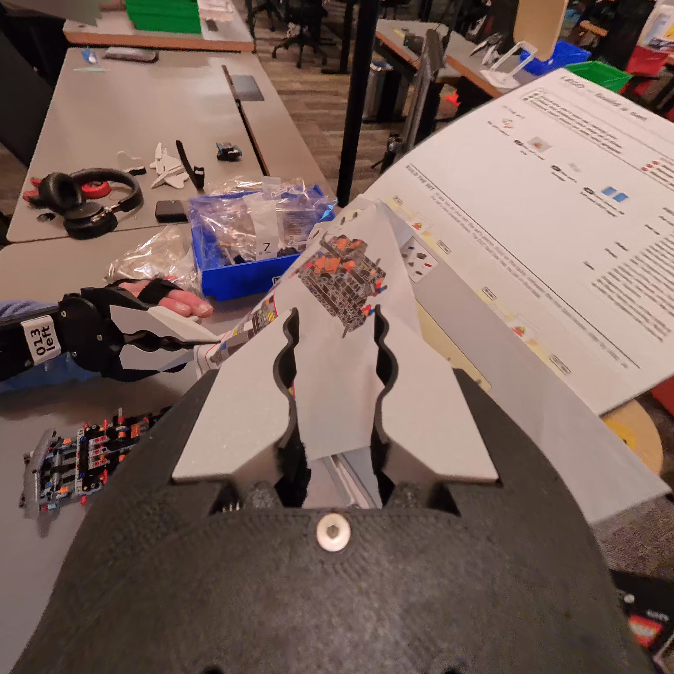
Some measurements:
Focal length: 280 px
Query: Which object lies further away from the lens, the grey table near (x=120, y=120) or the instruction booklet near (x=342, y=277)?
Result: The grey table is further away.
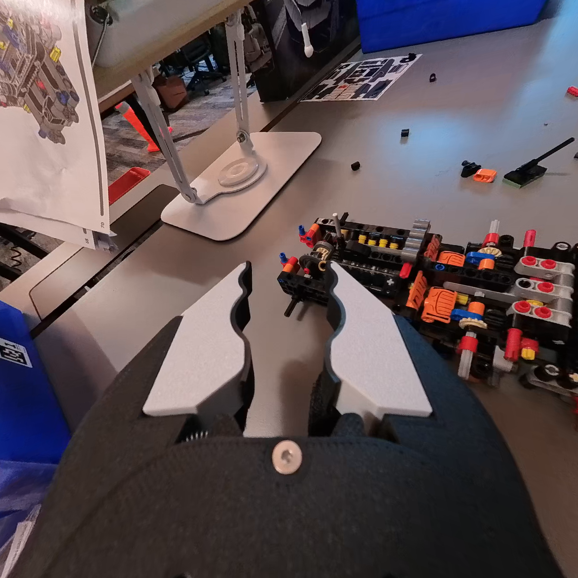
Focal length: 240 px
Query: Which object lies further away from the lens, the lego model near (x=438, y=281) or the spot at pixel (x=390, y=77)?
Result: The spot at pixel (x=390, y=77) is further away.
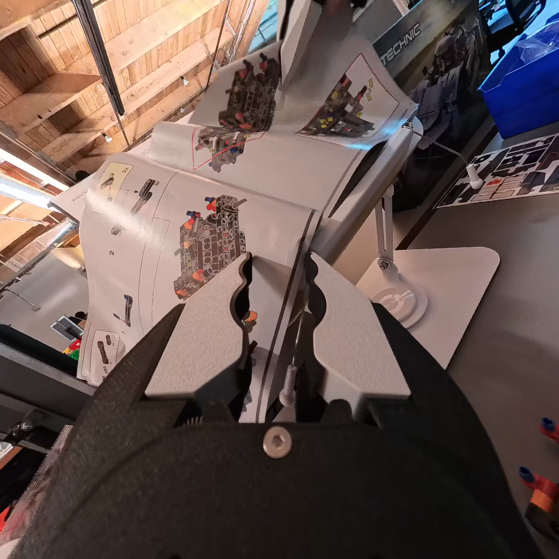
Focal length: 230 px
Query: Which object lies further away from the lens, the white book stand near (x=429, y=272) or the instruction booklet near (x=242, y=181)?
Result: The white book stand is further away.
